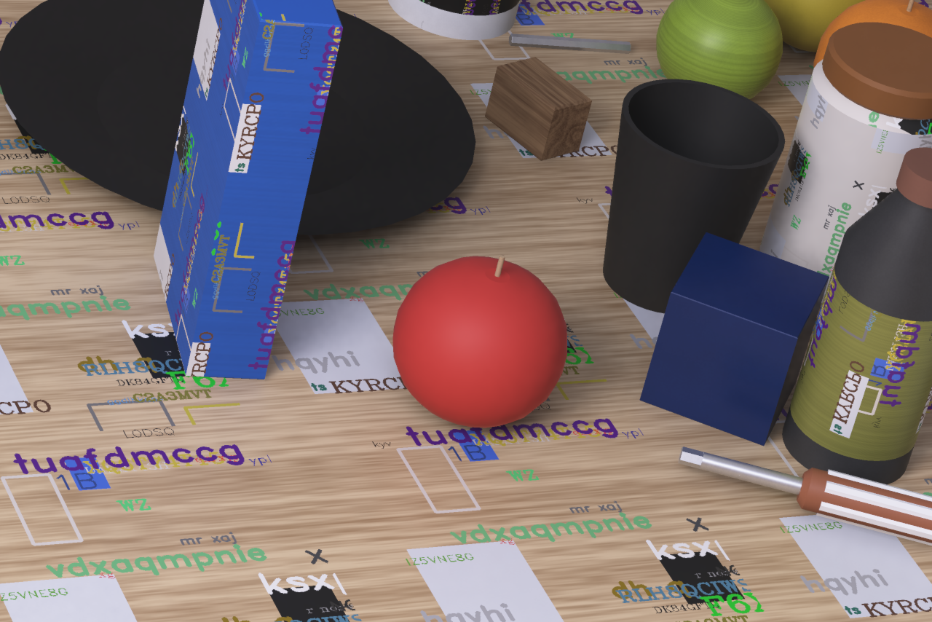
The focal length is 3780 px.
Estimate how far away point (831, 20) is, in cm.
200.7
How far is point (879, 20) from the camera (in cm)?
194.2
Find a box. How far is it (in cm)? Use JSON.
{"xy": [242, 177], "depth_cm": 161.4}
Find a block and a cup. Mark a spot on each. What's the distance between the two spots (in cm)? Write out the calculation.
Block: at (734, 338), depth: about 169.8 cm
Cup: at (682, 180), depth: about 174.5 cm
Offset across the image: about 7.5 cm
Depth offset = 174.5 - 169.8 = 4.7 cm
Distance = sqrt(offset across the image^2 + depth offset^2) = sqrt(7.5^2 + 4.7^2) = 8.9 cm
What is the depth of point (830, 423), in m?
1.696
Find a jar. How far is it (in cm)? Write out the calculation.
Pixel: (850, 139)
Edges: (822, 273), (897, 25)
Size in pixels = sqrt((897 - 822)^2 + (273 - 25)^2) = 259 px
Real size: about 12.4 cm
Distance = focal length * real size / size in pixels = 3780 * 12.4 / 259 = 181.0 cm
